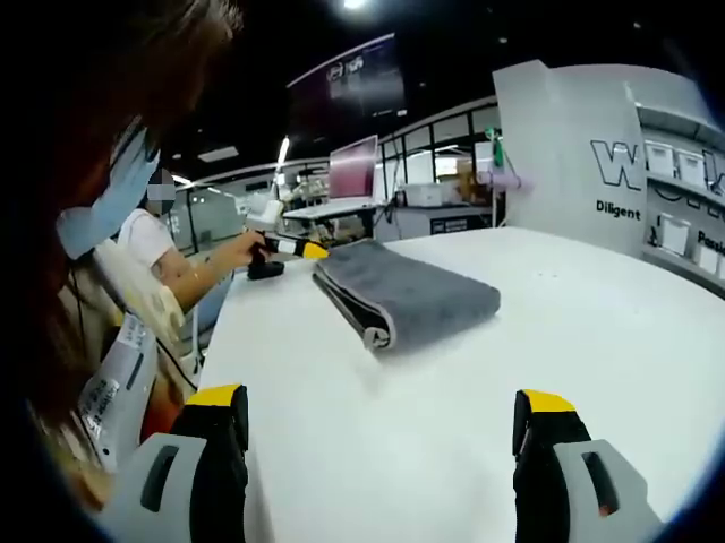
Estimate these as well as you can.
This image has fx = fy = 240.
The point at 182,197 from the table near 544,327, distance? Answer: approx. 716.5 centimetres
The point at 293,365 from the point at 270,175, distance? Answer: approx. 646.7 centimetres
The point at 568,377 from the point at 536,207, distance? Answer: approx. 273.3 centimetres
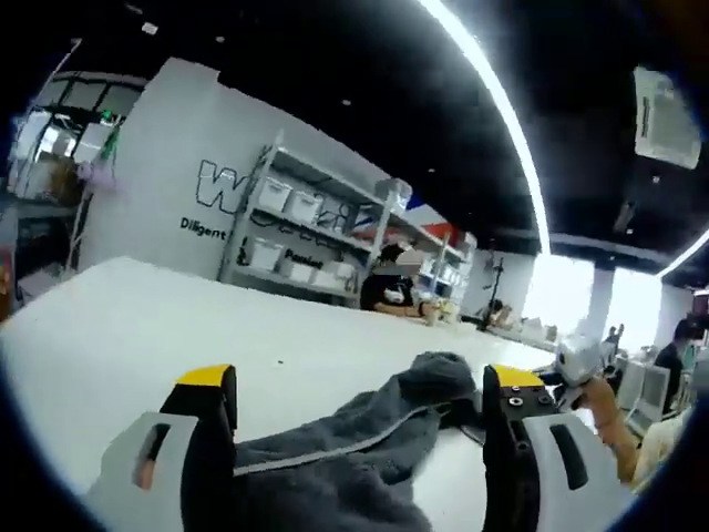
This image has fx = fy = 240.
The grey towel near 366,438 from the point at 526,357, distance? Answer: approx. 125.2 centimetres
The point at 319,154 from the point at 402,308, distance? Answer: approx. 233.1 centimetres
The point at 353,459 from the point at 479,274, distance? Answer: approx. 618.1 centimetres
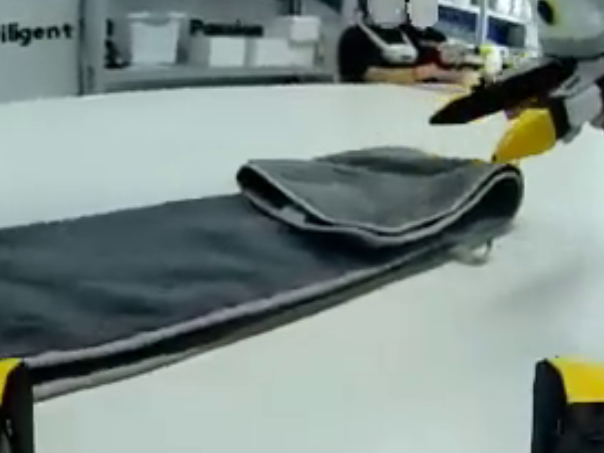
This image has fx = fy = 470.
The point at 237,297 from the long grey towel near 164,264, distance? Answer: approx. 5.2 centimetres
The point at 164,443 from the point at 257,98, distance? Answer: approx. 97.8 centimetres
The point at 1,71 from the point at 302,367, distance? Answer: approx. 272.4 centimetres
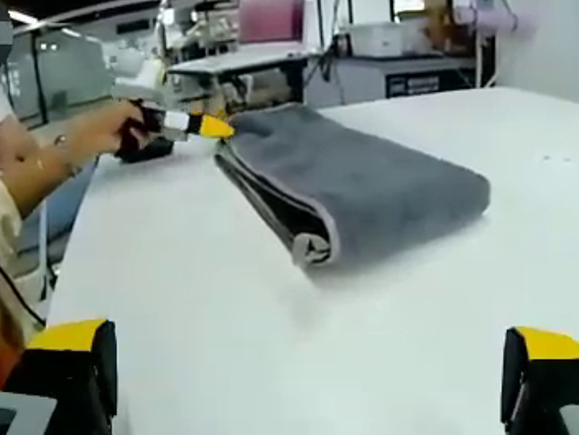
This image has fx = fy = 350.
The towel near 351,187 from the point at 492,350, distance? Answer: approx. 17.2 centimetres
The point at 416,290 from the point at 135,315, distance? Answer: approx. 19.6 centimetres
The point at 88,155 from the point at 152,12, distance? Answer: approx. 620.2 centimetres
